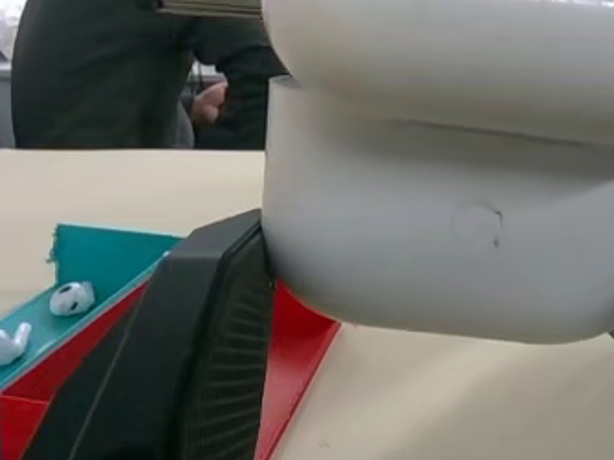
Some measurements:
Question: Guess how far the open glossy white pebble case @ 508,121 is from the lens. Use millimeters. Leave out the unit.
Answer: 72

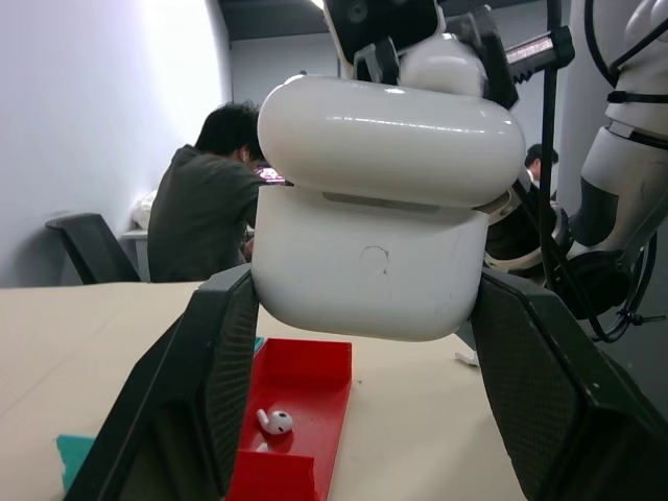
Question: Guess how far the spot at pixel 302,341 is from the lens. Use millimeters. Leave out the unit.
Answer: 365

